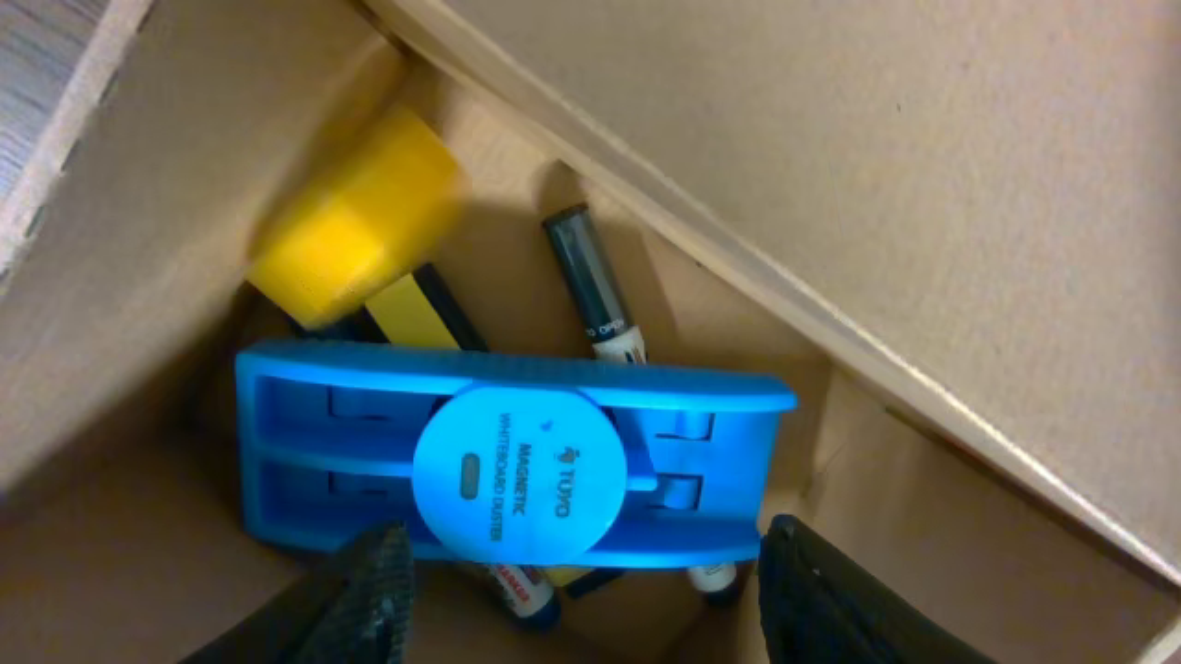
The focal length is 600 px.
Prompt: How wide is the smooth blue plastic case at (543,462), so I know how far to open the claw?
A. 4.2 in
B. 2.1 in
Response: B

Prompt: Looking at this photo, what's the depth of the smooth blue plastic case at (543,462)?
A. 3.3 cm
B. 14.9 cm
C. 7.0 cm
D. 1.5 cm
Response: B

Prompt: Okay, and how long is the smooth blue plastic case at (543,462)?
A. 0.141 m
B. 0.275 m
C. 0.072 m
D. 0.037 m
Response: A

